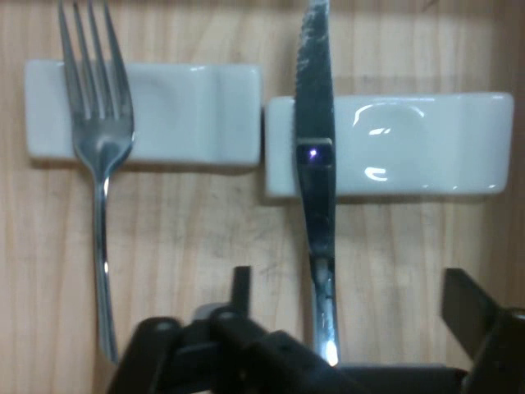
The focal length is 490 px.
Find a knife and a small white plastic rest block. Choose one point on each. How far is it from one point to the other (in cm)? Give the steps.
Knife: pixel (314, 89), depth ≈ 22.9 cm
Small white plastic rest block: pixel (438, 144), depth ≈ 22.9 cm
Offset in the image plane ≈ 6.2 cm
Depth offset = 22.9 − 22.9 = 0.0 cm
Total distance = √(offset in the image plane² + depth offset²) = √(6.2² + 0.0²) = 6.2 cm
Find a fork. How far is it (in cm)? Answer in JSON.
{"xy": [101, 108], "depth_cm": 23.2}
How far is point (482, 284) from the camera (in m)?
0.24
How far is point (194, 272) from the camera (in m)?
0.25
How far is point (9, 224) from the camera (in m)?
0.25
